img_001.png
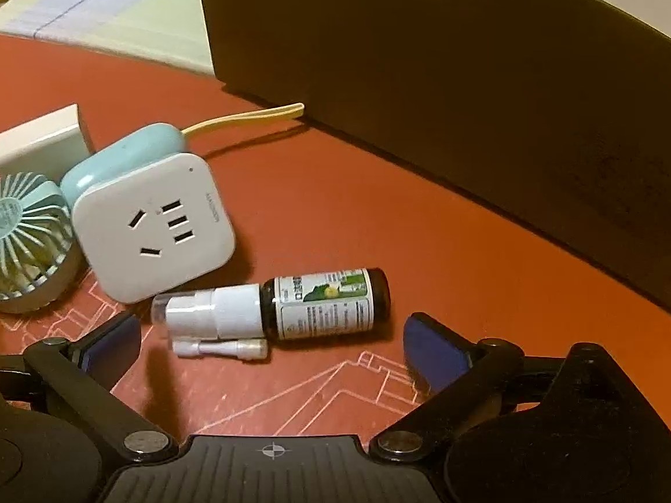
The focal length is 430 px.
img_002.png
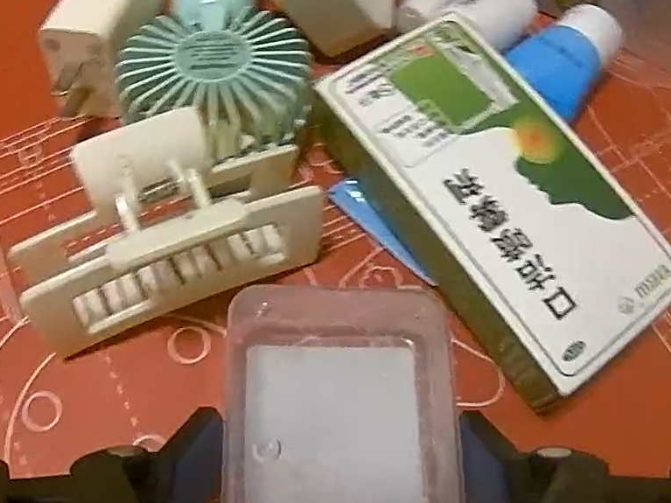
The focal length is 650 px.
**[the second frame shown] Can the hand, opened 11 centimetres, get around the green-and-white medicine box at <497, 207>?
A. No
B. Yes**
B. Yes

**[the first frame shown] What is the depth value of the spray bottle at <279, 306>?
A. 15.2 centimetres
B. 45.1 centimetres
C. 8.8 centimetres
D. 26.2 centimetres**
A. 15.2 centimetres

